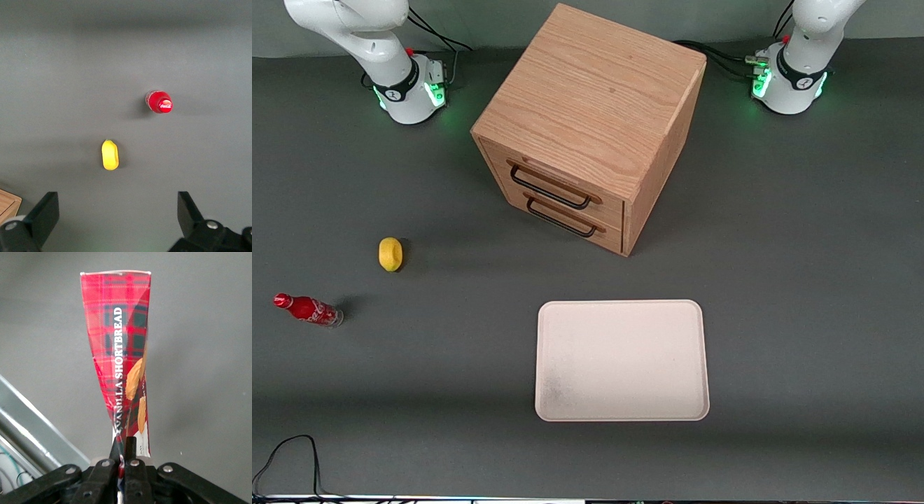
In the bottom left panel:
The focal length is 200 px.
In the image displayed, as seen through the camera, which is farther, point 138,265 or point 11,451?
point 11,451

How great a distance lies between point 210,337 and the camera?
0.463 meters

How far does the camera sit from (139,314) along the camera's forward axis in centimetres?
11.5

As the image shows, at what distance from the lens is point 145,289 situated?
0.371ft

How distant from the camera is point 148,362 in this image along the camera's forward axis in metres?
0.476

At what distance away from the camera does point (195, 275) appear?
45.1 cm

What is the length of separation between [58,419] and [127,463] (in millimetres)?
419

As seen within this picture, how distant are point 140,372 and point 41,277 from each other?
457 millimetres

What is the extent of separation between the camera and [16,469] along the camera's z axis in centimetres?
122.5

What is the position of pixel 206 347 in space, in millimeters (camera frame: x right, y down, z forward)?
(189, -71, 465)

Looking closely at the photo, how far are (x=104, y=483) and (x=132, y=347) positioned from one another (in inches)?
2.81

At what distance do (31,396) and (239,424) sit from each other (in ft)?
1.662

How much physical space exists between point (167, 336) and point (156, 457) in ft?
0.971

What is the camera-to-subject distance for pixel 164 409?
1.592 feet

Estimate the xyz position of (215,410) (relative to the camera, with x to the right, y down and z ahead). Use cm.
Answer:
(21.8, 7.8, 47.9)

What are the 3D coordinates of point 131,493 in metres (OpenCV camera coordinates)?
(0.002, 0.048, 0.084)

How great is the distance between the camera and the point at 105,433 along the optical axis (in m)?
0.497

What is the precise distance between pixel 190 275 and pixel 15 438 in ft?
4.310

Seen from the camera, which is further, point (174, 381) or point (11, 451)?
point (11, 451)

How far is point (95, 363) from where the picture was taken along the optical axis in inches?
4.77

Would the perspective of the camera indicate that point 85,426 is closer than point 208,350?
No
